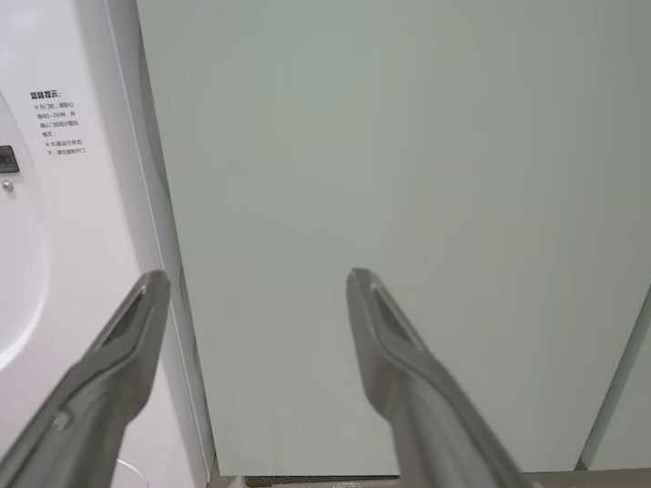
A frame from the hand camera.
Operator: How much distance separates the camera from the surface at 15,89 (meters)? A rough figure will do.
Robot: 0.29 meters
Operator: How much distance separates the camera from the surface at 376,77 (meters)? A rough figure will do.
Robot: 0.33 meters
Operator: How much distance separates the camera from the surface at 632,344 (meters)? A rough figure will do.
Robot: 0.48 meters
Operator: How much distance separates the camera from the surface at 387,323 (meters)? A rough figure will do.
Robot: 0.09 meters
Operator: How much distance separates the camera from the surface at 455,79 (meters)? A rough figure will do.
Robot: 0.34 meters
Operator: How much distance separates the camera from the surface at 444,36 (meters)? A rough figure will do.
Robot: 0.32 meters
